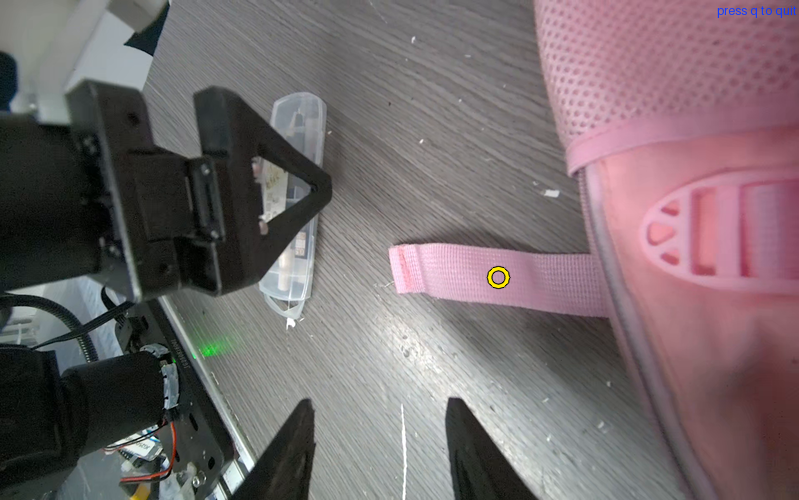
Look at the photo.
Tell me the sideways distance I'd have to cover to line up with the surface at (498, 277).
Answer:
5.4cm to the right
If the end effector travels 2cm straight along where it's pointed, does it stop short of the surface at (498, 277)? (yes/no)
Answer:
yes
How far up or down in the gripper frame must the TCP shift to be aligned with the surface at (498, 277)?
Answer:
1.9cm up
